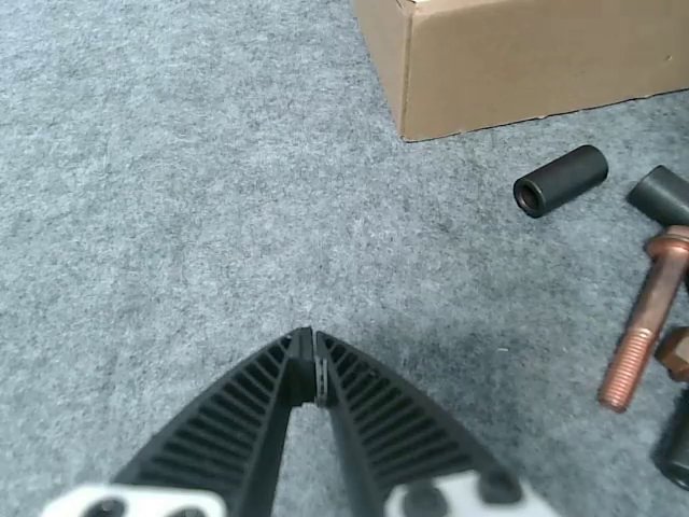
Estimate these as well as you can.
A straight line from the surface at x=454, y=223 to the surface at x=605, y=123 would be nine centimetres long.
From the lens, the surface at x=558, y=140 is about twenty-two centimetres away.
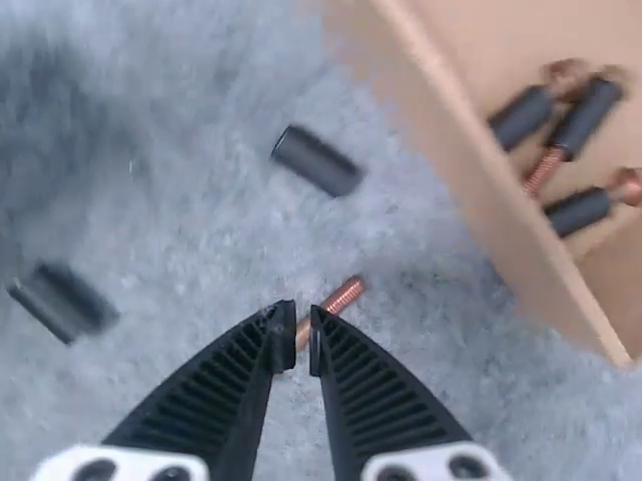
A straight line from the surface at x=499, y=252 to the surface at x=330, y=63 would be eleven centimetres long.
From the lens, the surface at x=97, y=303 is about twenty centimetres away.
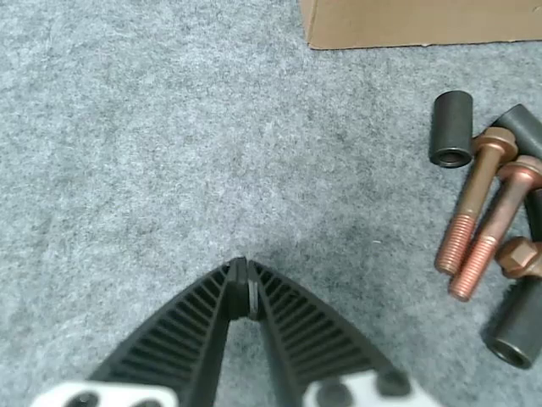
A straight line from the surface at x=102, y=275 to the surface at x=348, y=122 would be fourteen centimetres long.
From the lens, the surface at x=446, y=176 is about nineteen centimetres away.
